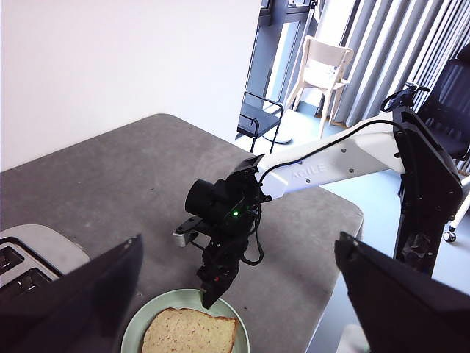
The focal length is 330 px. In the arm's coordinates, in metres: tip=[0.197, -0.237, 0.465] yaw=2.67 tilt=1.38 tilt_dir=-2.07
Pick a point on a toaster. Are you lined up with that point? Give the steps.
Toaster: at (29, 254)
Going straight down, the gripper lands: below the picture
Error right in the picture ≈ -0.228 m
Error up in the picture ≈ 0.212 m
Picture right, in the arm's axes = (cos(yaw), sin(yaw)) = (cos(2.67), sin(2.67)) = (-0.891, 0.454)
Picture up, in the arm's axes = (-sin(yaw), cos(yaw)) = (-0.454, -0.891)
Move = error right × picture right + error up × picture up = -0.228 × (-0.891, 0.454) + 0.212 × (-0.454, -0.891) = (0.107, -0.292) m
New position = tip + move = (0.197, -0.237) + (0.107, -0.292) = (0.304, -0.529) m
Length of the move = √(0.107² + (-0.292)²) = 0.311 m
Lined up (within 0.02 m)? 0.311 ≥ 0.02, so no
